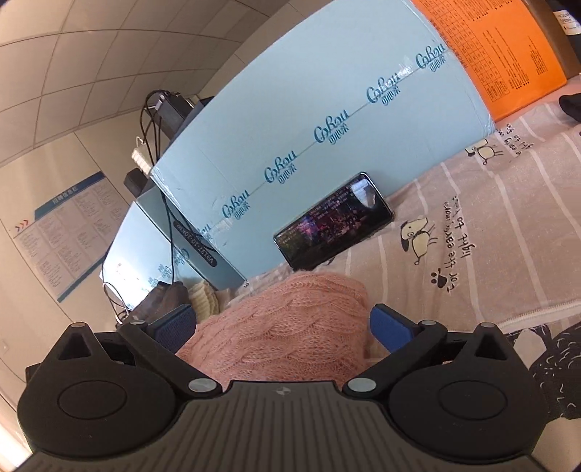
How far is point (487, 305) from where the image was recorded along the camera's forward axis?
122 millimetres

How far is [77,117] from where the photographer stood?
195.3 centimetres

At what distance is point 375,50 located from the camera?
0.259 m

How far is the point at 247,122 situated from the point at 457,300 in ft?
1.027

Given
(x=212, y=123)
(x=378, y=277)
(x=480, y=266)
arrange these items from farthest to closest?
(x=212, y=123)
(x=378, y=277)
(x=480, y=266)

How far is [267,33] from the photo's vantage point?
3.059 metres

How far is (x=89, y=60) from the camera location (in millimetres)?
1439

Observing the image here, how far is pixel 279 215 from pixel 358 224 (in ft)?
0.365

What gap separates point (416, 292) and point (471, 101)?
0.288 meters

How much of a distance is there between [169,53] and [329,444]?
3362 millimetres

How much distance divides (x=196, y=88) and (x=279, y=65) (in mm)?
4259

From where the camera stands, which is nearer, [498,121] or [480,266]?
[480,266]

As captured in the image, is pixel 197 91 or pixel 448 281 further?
pixel 197 91

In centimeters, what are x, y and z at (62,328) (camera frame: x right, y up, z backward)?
(-161.0, -62.9, -143.5)

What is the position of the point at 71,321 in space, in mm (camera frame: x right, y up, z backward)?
(-1568, -591, -1519)

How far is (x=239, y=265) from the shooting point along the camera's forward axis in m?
0.436

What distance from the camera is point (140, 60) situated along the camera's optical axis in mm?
2035

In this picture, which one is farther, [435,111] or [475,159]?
[435,111]

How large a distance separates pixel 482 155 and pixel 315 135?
0.214 metres

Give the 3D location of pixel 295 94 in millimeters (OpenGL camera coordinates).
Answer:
(17, 185, -305)

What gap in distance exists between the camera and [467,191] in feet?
0.660

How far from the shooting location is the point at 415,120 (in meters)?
0.290

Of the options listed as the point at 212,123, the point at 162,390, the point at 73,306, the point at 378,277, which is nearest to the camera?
the point at 162,390
